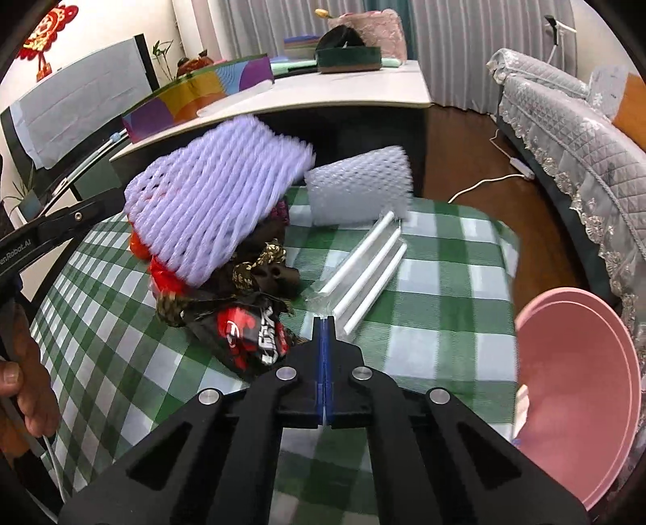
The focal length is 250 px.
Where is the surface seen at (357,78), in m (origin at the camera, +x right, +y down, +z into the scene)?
(0.052, -0.286, 0.299)

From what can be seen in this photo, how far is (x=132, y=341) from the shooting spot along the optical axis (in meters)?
0.170

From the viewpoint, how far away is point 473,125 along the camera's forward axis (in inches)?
47.33

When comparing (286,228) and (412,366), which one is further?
(286,228)

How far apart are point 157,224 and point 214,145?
0.075 meters

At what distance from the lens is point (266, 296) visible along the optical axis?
143 millimetres

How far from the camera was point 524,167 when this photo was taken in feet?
2.497

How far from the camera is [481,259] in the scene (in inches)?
6.76

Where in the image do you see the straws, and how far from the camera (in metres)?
(363, 275), 0.150 metres

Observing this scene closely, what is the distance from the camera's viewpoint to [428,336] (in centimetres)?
14.2

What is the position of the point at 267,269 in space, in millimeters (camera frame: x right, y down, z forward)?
(-37, 3, 164)

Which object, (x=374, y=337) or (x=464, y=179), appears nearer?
(x=374, y=337)

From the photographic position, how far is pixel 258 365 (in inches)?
5.01

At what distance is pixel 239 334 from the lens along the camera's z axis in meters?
0.123

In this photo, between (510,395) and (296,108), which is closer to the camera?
(510,395)

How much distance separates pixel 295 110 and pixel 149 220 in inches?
6.45

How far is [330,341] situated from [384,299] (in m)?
0.076

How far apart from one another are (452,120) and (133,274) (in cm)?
177.6
